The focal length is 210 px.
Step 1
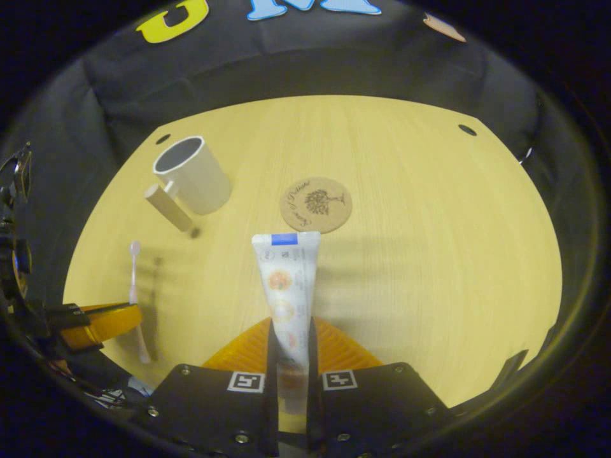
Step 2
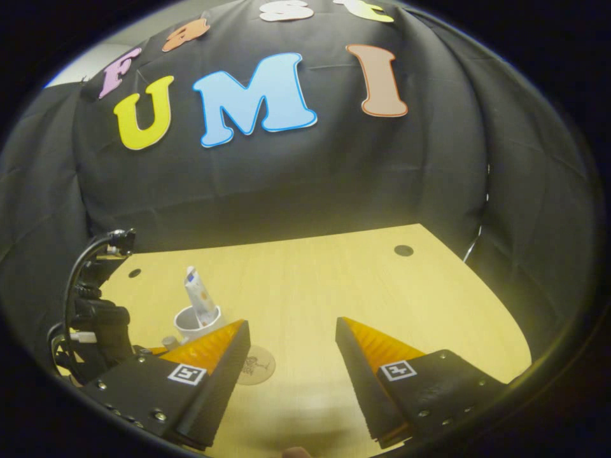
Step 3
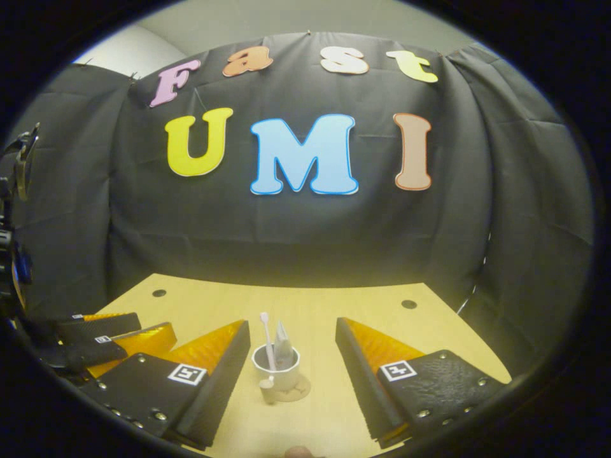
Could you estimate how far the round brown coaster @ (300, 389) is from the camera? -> Maybe 28.3cm.
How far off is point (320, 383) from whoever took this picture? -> Estimated at 30.4cm.
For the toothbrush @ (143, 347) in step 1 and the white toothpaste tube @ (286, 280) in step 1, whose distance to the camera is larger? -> My answer is the toothbrush.
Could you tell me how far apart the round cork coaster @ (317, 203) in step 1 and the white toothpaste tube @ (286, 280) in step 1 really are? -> Close to 17.9cm.
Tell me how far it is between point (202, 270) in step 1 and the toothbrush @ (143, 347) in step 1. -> My estimate is 14.9cm.
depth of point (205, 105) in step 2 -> I'd say 47.6cm.
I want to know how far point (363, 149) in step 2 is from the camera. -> The depth is 52.7cm.
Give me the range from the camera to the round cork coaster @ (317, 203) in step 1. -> 27.6cm or so.
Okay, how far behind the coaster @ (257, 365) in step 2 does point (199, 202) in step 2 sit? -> Estimated 35.7cm.
